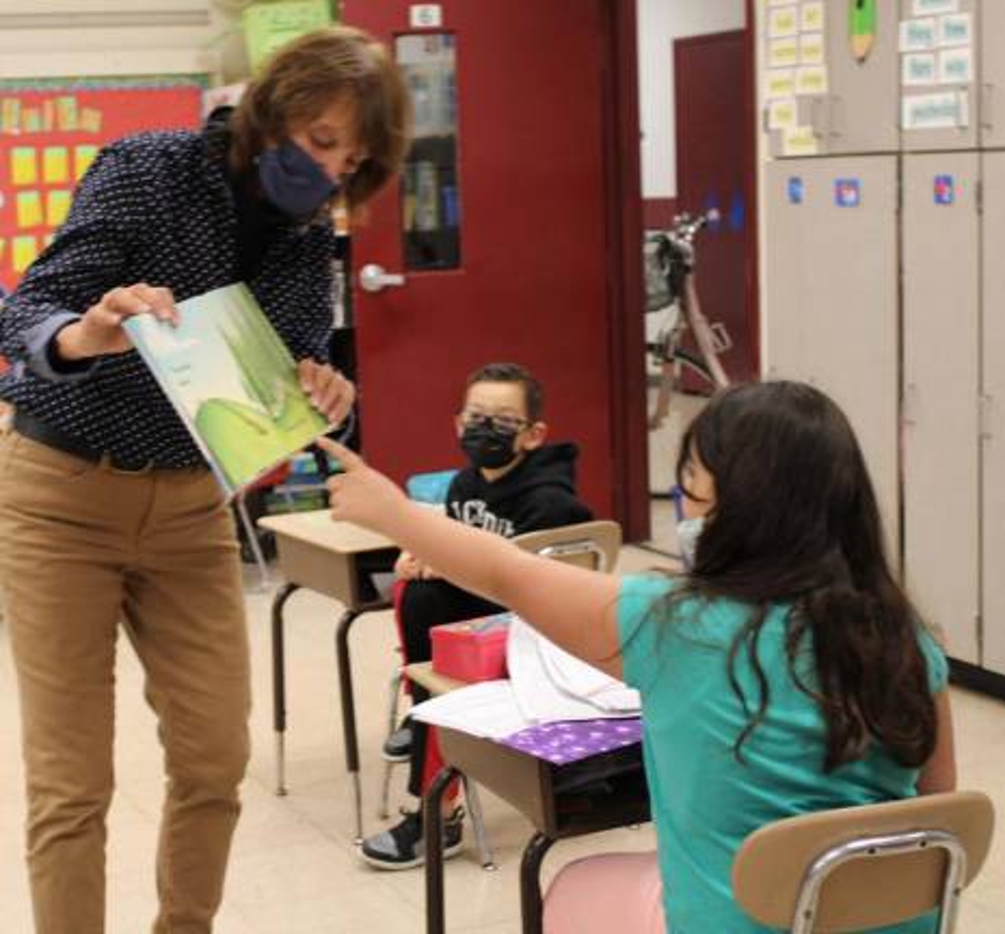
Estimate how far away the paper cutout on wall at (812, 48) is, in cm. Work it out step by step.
Opposite edges: (812, 33), (812, 63)
True span ≈ 8.7 cm
Apparent span = 63 - 33 = 30 px
Focal length ≈ 1840 px
Distance from the camera = focal length · true span / apparent span = 1840 · 8.7 / 30 = 533.6 cm
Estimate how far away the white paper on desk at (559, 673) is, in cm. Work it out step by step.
Opposite edges: (507, 633), (639, 714)
True span ≈ 22.6 cm
Apparent span = √((639 - 507)² + (714 - 633)²) = 155 px
Distance from the camera = focal length · true span / apparent span = 1840 · 22.6 / 155 = 268.3 cm
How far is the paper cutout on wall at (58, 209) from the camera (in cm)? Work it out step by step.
Opposite edges: (56, 190), (56, 227)
True span ≈ 13.4 cm
Apparent span = 227 - 190 = 37 px
Distance from the camera = focal length · true span / apparent span = 1840 · 13.4 / 37 = 666.4 cm
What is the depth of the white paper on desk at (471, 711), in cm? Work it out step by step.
Opposite edges: (412, 719), (515, 697)
True span ≈ 15.0 cm
Apparent span = √((515 - 412)² + (719 - 697)²) = 105 px
Distance from the camera = focal length · true span / apparent span = 1840 · 15.0 / 105 = 262.9 cm
